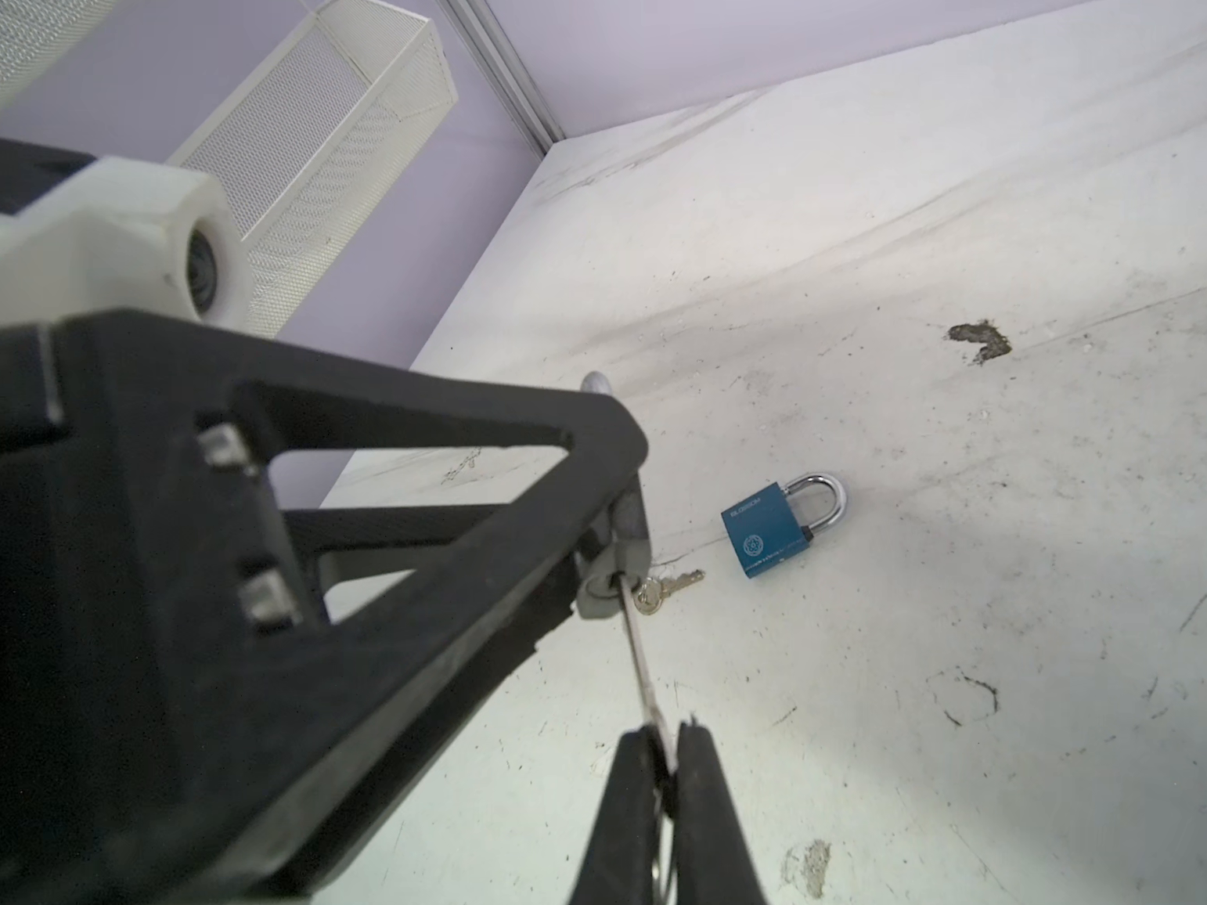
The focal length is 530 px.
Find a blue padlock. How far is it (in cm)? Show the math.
Location: (765, 533)
Edge pixels: (770, 484), (804, 549)
Apparent size = sqrt((804 - 770)**2 + (549 - 484)**2) = 73 px
Physical size ~ 3.6 cm
Distance = focal length * physical size / apparent size = 530 * 3.6 / 73 = 26.1 cm
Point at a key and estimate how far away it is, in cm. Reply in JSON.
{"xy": [661, 589], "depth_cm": 29.5}
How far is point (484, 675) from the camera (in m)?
0.103
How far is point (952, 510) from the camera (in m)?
0.244
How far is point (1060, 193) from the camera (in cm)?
29.8
